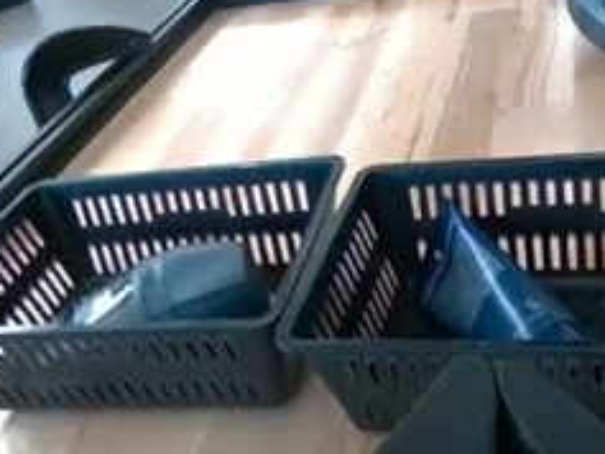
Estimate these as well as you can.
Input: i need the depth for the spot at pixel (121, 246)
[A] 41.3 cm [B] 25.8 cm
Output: [A]
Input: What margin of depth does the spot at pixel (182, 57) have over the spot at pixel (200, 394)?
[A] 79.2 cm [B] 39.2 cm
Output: [B]
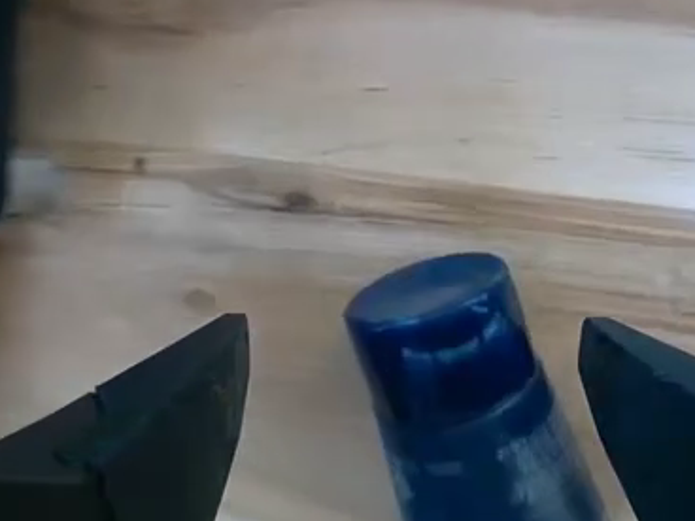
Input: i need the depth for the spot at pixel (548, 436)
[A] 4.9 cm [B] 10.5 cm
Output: [B]
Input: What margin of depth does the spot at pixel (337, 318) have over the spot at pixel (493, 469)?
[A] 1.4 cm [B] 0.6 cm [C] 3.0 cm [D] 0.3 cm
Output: [C]
